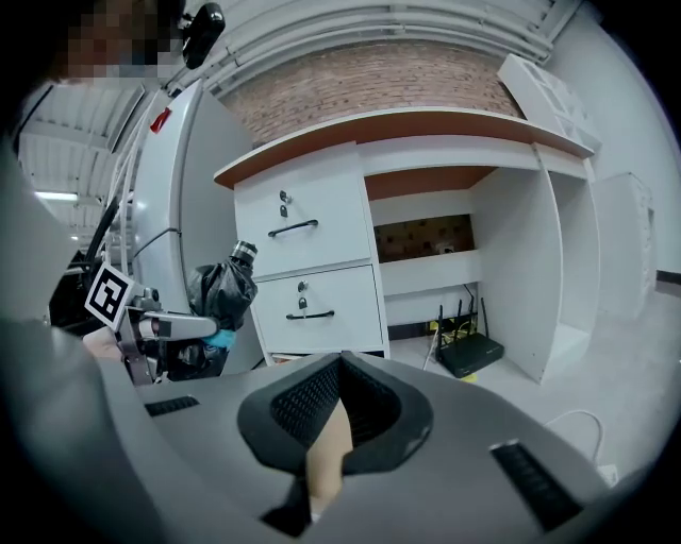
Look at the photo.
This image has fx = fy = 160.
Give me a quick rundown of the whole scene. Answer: Wide fisheye view from a gripper facing a white desk with a brown top, two lockable drawers on the left and open space on the right with some networking gear on the floor. To the left there's a tall pale cabinet or fridge-like unit and some robotic hardware with a black-and-white square marker, plus a person's blurred-out face at the top. Exposed pipes run along the ceiling.
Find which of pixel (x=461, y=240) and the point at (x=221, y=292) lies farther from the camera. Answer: Pixel (x=461, y=240).
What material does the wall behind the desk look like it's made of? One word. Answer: Brick
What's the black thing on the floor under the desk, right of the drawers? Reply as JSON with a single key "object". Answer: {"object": "wireless router"}
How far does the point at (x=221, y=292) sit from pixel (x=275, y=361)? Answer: 31.0 centimeters.
